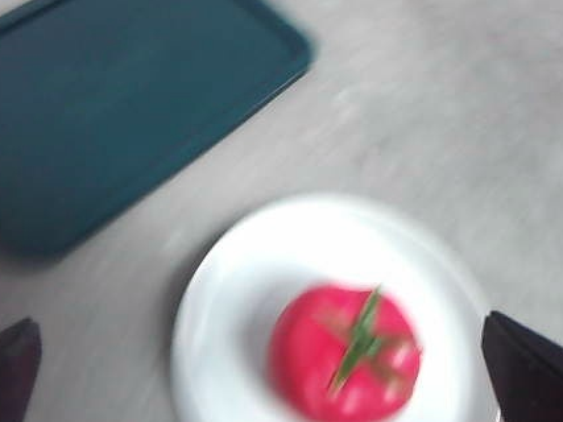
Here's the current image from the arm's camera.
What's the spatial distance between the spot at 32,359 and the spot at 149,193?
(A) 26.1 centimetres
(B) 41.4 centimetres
A
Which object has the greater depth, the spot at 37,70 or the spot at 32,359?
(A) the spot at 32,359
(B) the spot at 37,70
B
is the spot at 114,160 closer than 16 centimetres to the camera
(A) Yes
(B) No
B
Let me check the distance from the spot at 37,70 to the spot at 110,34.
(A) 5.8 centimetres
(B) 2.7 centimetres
A
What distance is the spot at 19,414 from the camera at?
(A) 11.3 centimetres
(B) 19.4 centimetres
A
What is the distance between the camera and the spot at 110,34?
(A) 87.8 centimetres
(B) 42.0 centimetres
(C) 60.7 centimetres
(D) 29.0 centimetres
B
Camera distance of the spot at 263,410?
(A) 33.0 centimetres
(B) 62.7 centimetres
A
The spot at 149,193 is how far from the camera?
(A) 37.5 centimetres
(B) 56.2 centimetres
A
